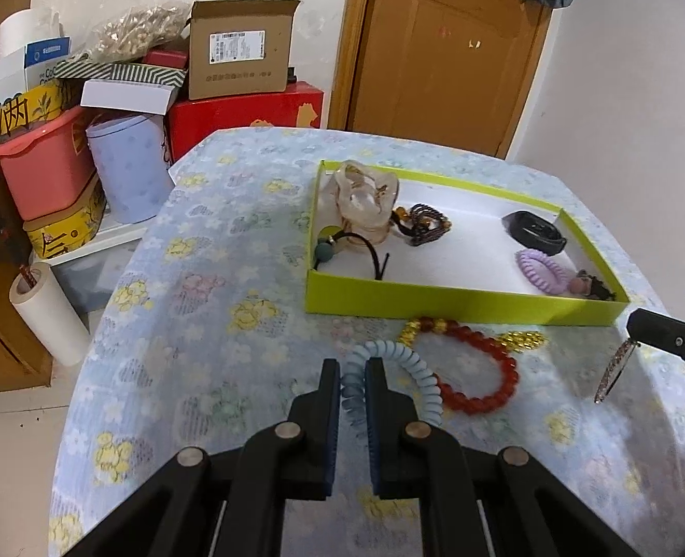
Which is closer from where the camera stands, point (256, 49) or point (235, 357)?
point (235, 357)

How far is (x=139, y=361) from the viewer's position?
14.9 centimetres

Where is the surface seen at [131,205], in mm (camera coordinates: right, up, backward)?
(-489, 172, -611)

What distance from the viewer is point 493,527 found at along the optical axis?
0.171 feet

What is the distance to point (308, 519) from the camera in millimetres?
108

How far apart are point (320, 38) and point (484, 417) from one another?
0.99 meters

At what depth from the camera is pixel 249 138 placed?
1.253 ft

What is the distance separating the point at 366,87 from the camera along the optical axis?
2.867 ft

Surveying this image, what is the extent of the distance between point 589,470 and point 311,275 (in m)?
0.21

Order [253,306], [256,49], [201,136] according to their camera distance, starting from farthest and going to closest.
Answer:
1. [201,136]
2. [256,49]
3. [253,306]

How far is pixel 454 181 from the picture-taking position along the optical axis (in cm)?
29.0

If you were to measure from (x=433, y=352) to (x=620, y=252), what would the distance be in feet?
1.26

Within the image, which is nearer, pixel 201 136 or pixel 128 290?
pixel 128 290

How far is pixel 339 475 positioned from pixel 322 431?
0.07 meters

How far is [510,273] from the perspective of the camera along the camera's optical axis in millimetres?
244

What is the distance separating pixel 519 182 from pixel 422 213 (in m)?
0.26

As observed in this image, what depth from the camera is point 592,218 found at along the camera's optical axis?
0.39m

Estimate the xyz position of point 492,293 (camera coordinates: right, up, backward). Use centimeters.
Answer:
(9.1, -0.9, -17.9)

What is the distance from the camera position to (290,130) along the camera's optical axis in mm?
411

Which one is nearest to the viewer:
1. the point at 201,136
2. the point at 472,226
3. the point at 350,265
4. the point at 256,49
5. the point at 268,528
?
the point at 268,528

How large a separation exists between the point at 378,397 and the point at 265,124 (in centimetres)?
79.1

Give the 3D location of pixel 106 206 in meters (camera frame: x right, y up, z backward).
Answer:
(-0.639, 0.198, -0.673)
